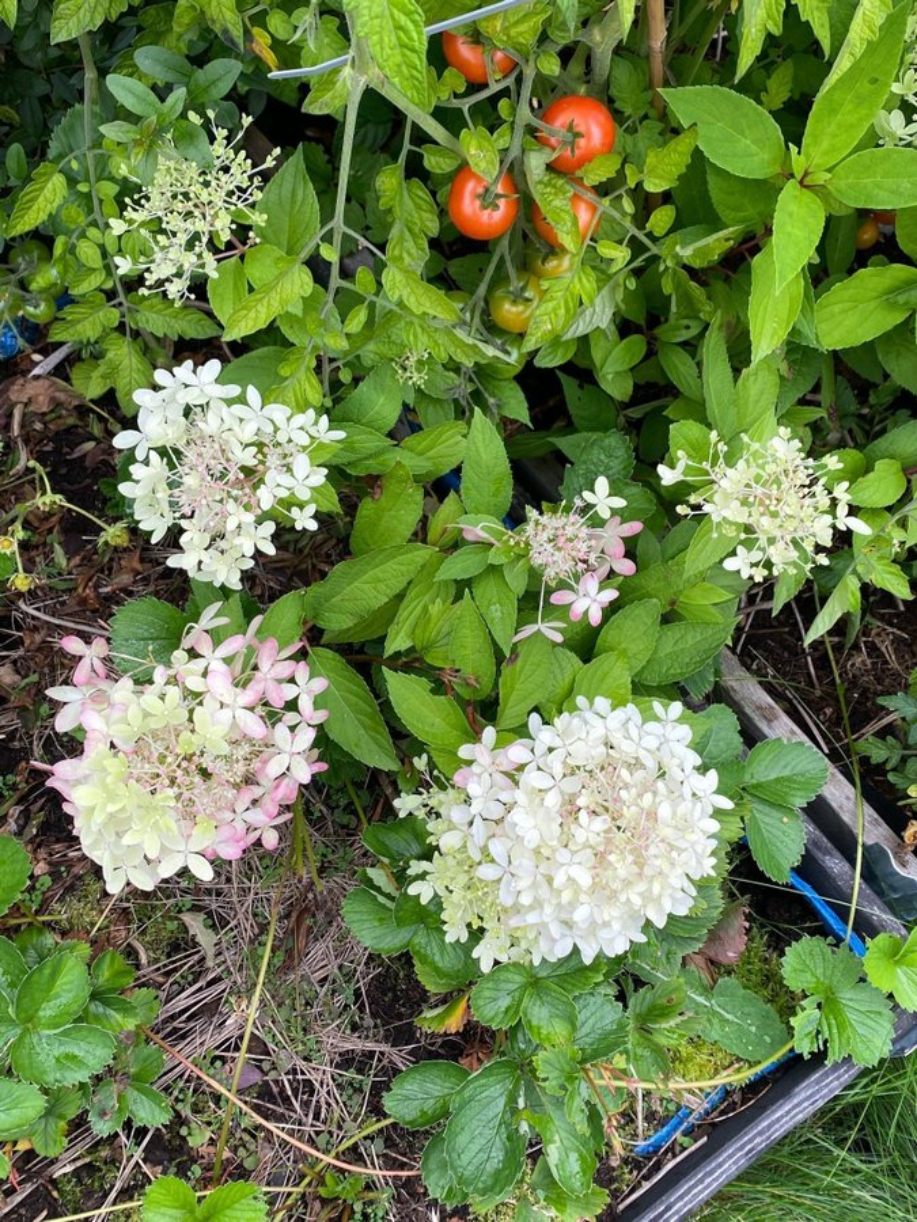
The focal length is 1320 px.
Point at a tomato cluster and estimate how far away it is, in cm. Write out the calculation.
Position in the image: (500, 196)
Opposite edges: (508, 54), (525, 329)
Apparent size = sqrt((525 - 508)^2 + (329 - 54)^2) = 276 px
Physical size ≈ 14.4 cm
Depth = focal length * physical size / apparent size = 1320 * 14.4 / 276 = 68.9 cm
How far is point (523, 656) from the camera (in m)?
0.66
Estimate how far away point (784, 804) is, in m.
0.74
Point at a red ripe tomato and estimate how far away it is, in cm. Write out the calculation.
Position in the image: (582, 131)
Opposite edges: (561, 173), (591, 98)
Apparent size = sqrt((591 - 561)^2 + (173 - 98)^2) = 81 px
Physical size ≈ 4.1 cm
Depth = focal length * physical size / apparent size = 1320 * 4.1 / 81 = 66.8 cm
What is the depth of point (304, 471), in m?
0.61
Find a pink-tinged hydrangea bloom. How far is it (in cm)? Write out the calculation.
Position in the image: (571, 835)
Opposite edges: (421, 898), (715, 773)
Apparent size = sqrt((715 - 421)^2 + (898 - 773)^2) = 319 px
Physical size ≈ 14.3 cm
Depth = focal length * physical size / apparent size = 1320 * 14.3 / 319 = 59.2 cm
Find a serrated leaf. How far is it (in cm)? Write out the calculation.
Position in the image: (487, 1133)
Opposite edges: (478, 1198), (493, 1061)
Apparent size = sqrt((493 - 478)^2 + (1198 - 1061)^2) = 138 px
Physical size ≈ 6.9 cm
Depth = focal length * physical size / apparent size = 1320 * 6.9 / 138 = 66.0 cm
